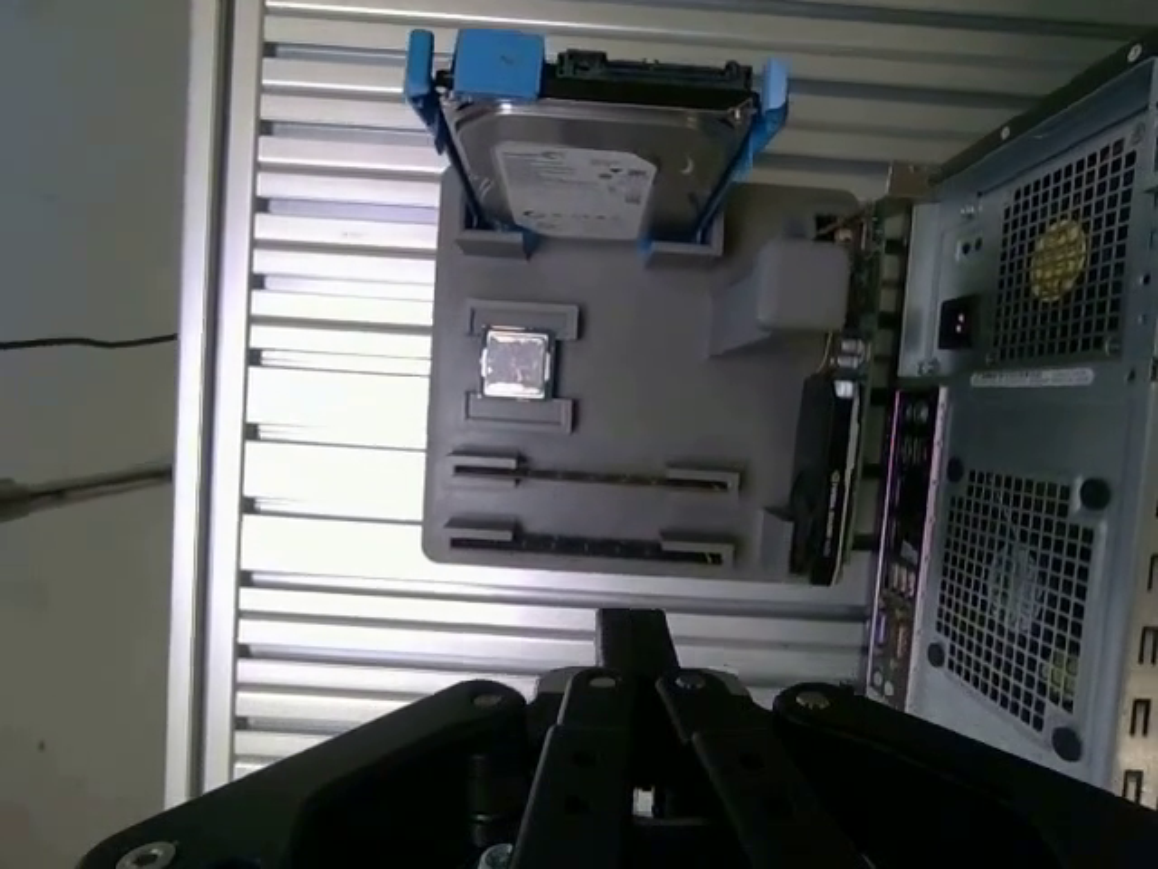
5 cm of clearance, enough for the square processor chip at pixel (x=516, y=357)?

yes

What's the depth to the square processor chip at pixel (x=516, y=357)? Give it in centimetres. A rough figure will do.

36 cm

